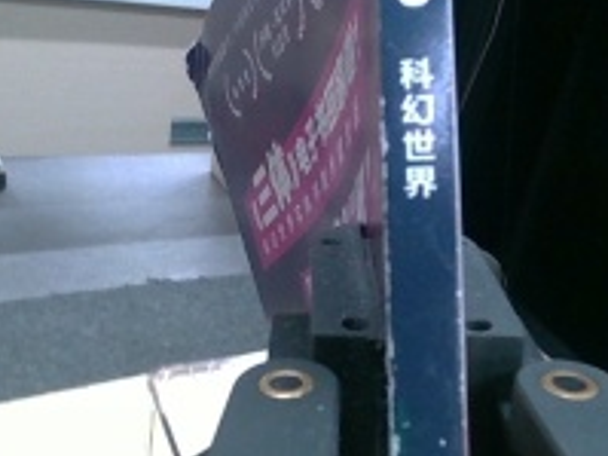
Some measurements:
Measure how far the spot at (145, 276) and the spot at (236, 261) are from each other. In meters, please. Tell me briefly.
Answer: About 0.26 m.
Check: the spot at (145, 276) nearer than 1 m to camera?
Answer: nope
The spot at (50, 255) is how far from the spot at (539, 307), in meters? Tell me briefly.
Answer: Close to 1.28 m.
What's the depth to the spot at (539, 307), in meters? Tell me briefly.
Answer: I'd say 1.72 m.
Let me check the distance from the spot at (35, 454) to the spot at (563, 374). In meters, please. Tell me briefly.
Answer: Estimated: 0.45 m.
